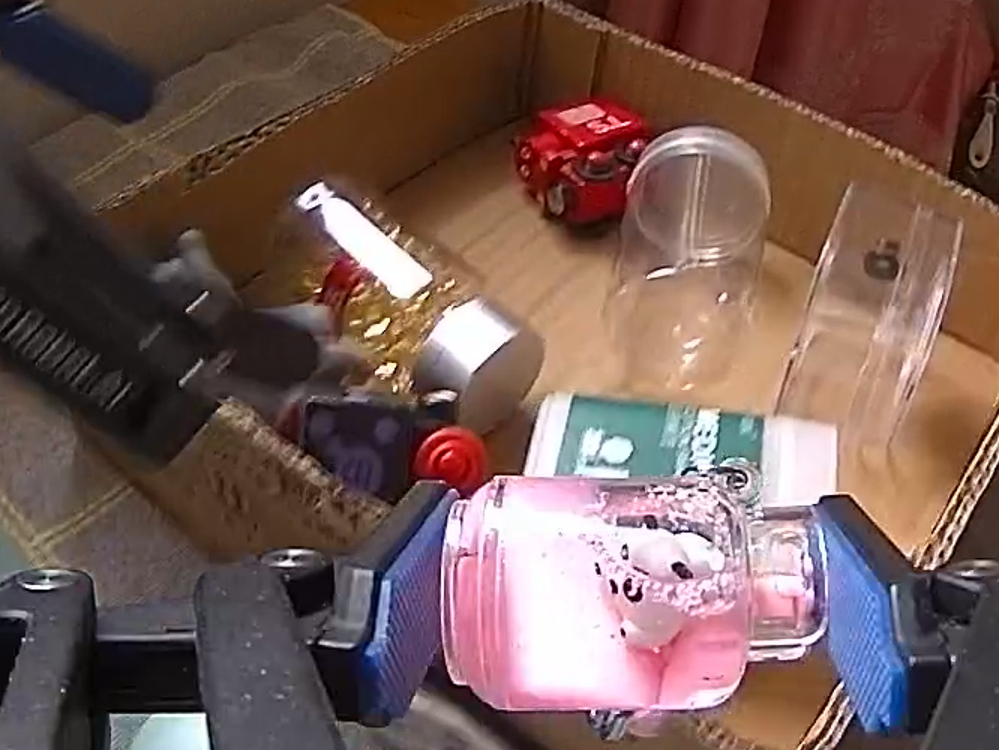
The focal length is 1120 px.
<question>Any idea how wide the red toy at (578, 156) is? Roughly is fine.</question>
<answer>~46 mm.</answer>
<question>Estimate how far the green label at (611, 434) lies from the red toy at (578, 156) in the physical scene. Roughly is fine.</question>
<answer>~153 mm.</answer>
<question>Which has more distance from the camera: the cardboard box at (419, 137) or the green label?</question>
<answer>The cardboard box.</answer>
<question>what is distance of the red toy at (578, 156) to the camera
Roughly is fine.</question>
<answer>~424 mm.</answer>
